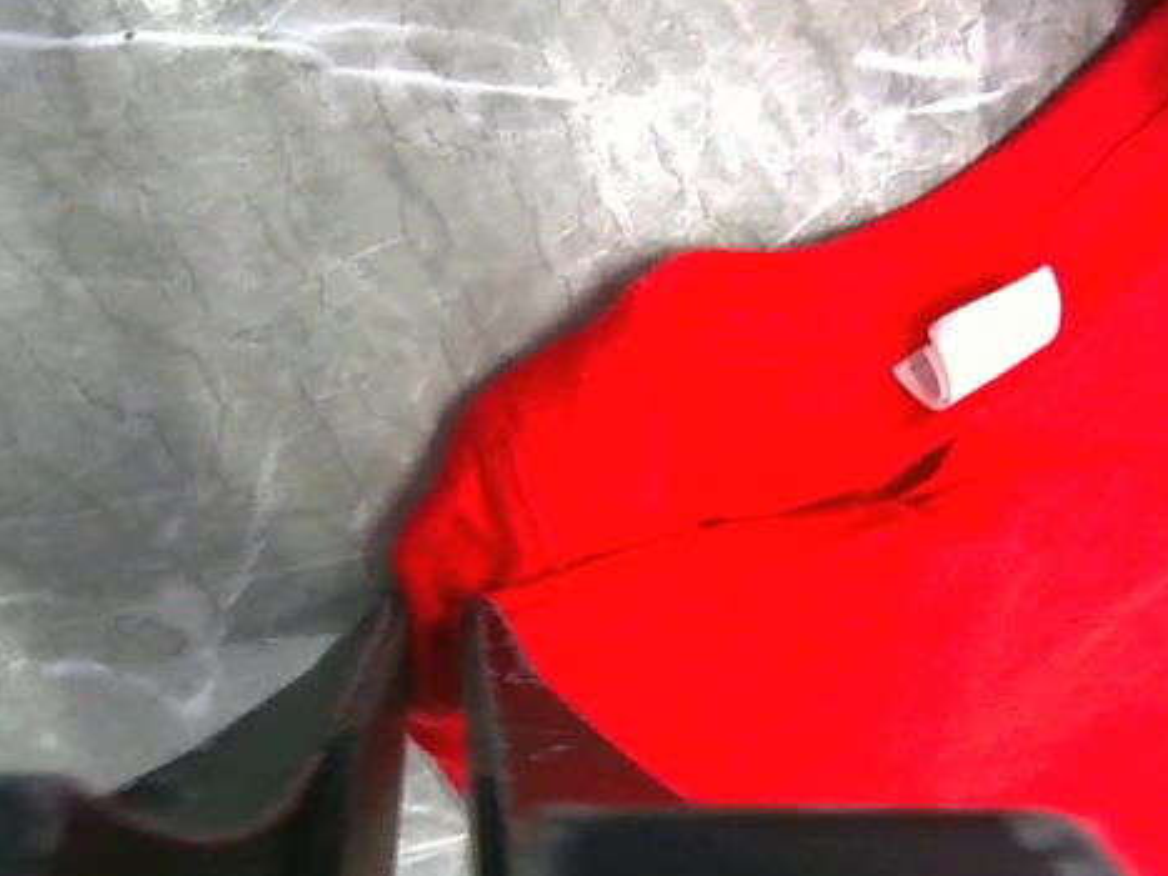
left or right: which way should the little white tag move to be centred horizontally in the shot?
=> Left
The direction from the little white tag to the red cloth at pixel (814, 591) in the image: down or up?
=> Down
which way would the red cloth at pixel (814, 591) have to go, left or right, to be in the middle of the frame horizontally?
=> Left
